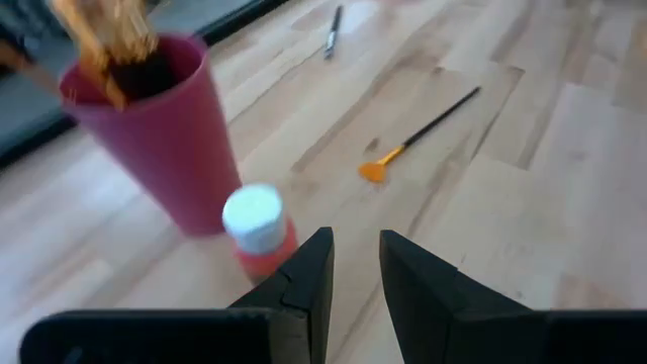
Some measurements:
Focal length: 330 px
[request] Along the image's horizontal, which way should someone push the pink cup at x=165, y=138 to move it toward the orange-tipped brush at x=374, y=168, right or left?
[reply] right
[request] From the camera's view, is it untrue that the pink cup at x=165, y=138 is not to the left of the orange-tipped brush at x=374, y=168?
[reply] yes
